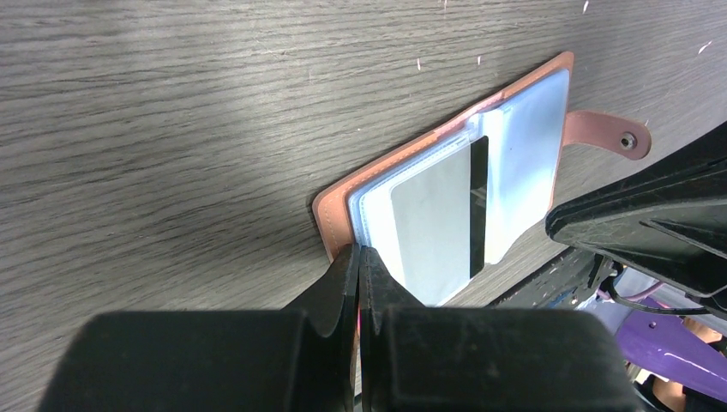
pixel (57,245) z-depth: 90 millimeters
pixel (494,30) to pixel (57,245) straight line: 165 millimeters
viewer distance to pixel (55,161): 83 millimeters
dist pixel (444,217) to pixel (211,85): 112 millimeters
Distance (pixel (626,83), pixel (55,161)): 313 millimeters
